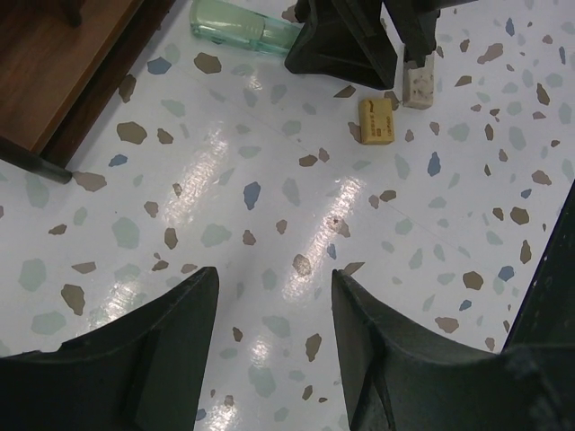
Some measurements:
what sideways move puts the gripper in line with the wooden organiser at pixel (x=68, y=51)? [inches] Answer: Around 4.3 inches to the left.
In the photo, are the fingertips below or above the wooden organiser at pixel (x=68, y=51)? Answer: In the photo, the fingertips are below the wooden organiser at pixel (x=68, y=51).
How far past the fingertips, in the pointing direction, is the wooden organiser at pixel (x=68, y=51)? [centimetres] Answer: I'd say 10.7 centimetres.
